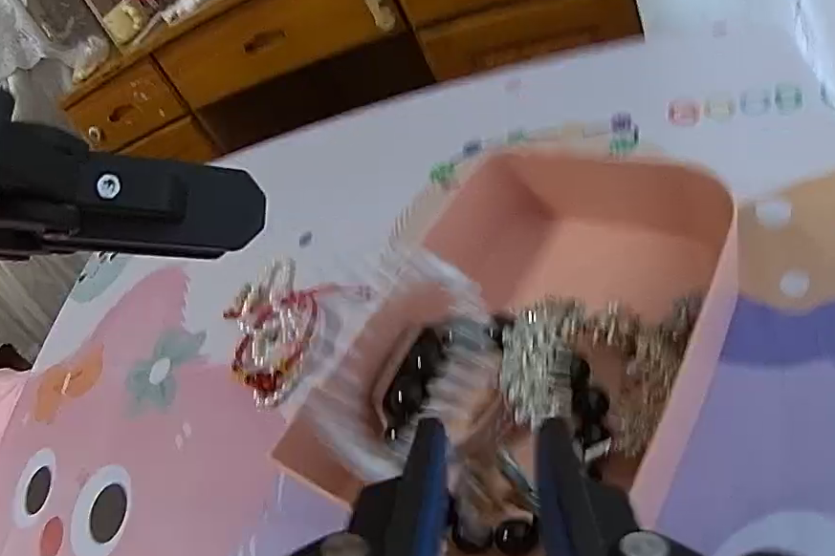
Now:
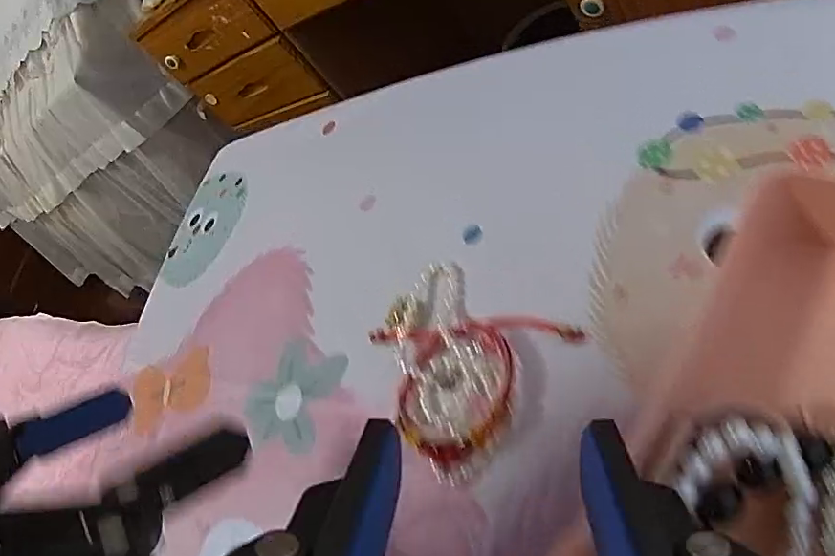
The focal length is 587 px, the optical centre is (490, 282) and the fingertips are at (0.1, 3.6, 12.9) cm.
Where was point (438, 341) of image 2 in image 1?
[270, 310]
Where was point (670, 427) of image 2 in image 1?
[407, 331]
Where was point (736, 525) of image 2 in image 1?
[459, 402]
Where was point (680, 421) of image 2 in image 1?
[415, 327]
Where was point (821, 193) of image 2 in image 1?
[533, 167]
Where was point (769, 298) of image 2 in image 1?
[498, 250]
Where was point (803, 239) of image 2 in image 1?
[529, 209]
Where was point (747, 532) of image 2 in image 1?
[471, 408]
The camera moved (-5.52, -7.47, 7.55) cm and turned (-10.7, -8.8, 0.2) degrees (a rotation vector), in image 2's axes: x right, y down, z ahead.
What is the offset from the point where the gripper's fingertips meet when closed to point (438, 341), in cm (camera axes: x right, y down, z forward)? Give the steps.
In image 1: (270, 310)
Lens distortion: small
Without the rotation = (270, 310) rotated by (10.7, 8.8, -0.2) degrees = (367, 201)
Disparity in y = 201 - 341 = -140 px
Pixels from centre = 201 - 282 = -81 px
Depth = (focal length * move down - pixels from centre * move ahead) / disparity = (587 * (-7.47) - (-81) * 7.55) / (-140) = (-4384.89 - (-611.55)) / (-140) = -3773.34 / (-140) = 27.0 cm
Right of the camera = (x - centre x) * depth / focal length = (438 - 490) * 27.0 / 587 = -2.4 cm
Down from the camera = (y - centre y) * depth / focal length = (341 - 282) * 27.0 / 587 = 2.7 cm
From the fingertips = (right, down, depth) - fingertips = (-2.4, 2.7, 27.0) - (0.1, 3.6, 12.9) = (-2.5, -0.9, 14.1) cm
Between the fingers? no
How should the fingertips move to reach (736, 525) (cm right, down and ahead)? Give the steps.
In image 1: (459, 402)
Lens distortion: too large to triangulate
Estimated depth ≈ 14.7 cm
Right of the camera ≈ 7.1 cm
Down from the camera ≈ 7.0 cm
From the fingertips = (right, down, depth) - fingertips = (7.1, 7.0, 14.7) - (0.1, 3.6, 12.9) = (7.0, 3.4, 1.8) cm
Between the fingers? no
